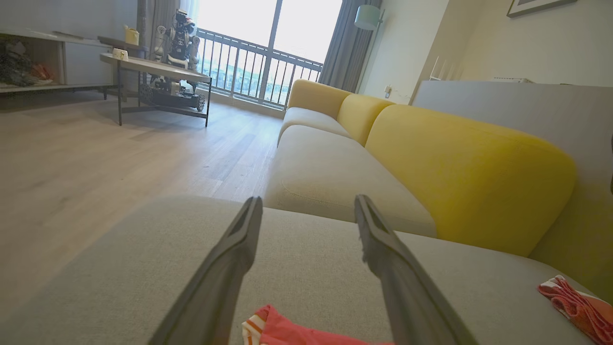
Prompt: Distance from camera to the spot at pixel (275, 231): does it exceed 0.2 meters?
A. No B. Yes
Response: B

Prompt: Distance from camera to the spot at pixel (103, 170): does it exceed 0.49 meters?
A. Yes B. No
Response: A

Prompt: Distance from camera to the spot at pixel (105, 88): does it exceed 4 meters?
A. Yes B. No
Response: B

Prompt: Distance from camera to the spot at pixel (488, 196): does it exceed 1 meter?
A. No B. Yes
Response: A

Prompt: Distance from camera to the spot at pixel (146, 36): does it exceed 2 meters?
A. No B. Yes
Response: B

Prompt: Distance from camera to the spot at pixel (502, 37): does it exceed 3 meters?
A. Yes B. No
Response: B

